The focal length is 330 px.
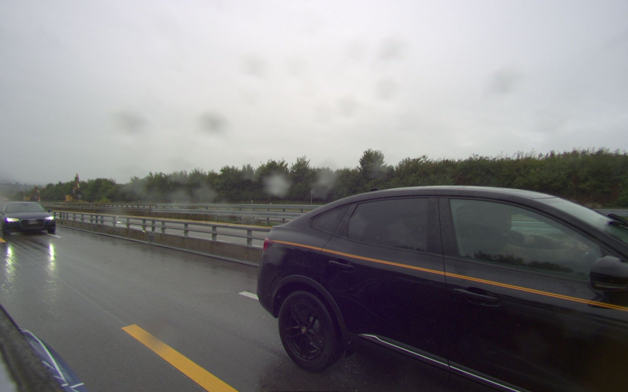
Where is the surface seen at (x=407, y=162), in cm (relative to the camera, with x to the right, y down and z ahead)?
(1237, -393, 4119)

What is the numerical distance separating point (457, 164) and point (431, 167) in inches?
119

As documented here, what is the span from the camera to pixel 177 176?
251ft

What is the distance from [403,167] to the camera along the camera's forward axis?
4193cm

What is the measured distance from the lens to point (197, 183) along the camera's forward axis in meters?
70.9

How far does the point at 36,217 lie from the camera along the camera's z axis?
15.0 meters

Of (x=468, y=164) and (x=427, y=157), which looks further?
(x=427, y=157)

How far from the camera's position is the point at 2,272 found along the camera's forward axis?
6.91 m

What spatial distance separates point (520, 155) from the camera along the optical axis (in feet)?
127

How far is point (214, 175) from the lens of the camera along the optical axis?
227 ft

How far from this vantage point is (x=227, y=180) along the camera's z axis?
6342 centimetres

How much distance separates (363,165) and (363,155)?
146 cm

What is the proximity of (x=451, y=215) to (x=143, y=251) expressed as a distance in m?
11.2

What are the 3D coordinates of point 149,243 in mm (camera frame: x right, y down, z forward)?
(-5335, 1594, 10927)

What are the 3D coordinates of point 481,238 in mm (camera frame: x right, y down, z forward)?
(1578, 386, 2987)

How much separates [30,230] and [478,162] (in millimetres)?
38665

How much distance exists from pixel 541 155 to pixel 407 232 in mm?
43478

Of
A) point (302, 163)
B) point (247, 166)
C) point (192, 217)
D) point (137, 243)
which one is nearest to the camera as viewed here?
point (137, 243)

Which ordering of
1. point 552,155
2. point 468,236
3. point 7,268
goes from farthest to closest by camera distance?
point 552,155
point 7,268
point 468,236

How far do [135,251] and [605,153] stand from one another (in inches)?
1464

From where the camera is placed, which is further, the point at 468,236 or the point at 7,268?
the point at 7,268

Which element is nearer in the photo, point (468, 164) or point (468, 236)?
point (468, 236)

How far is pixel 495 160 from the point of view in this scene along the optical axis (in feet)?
120
